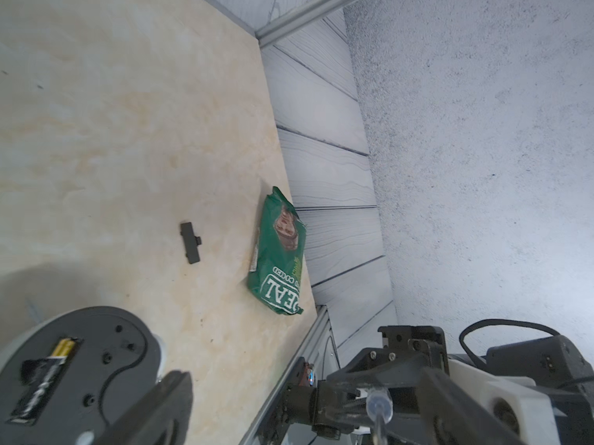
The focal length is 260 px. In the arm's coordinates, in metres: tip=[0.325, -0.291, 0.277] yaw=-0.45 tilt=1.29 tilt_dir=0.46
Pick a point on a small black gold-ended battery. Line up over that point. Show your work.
Small black gold-ended battery: pixel (48, 371)
Where the gripper would land: (22, 361)
Offset right in the picture: about 0.017 m
Offset up in the picture: about -0.007 m
Picture right, in the arm's axes = (cos(yaw), sin(yaw)) = (cos(-0.45), sin(-0.45)) = (0.900, -0.435)
Picture up, in the arm's axes = (-sin(yaw), cos(yaw)) = (0.435, 0.900)
Move = offset right * picture right + offset up * picture up = 0.017 * (0.900, -0.435) + (-0.007) * (0.435, 0.900) = (0.012, -0.014) m
New position = tip + move = (0.325, -0.291) + (0.012, -0.014) = (0.337, -0.305) m
Length of the move = sqrt(0.012^2 + (-0.014)^2) = 0.018 m
Lined up to begin with (within 0.02 m)? 0.018 < 0.02, so yes
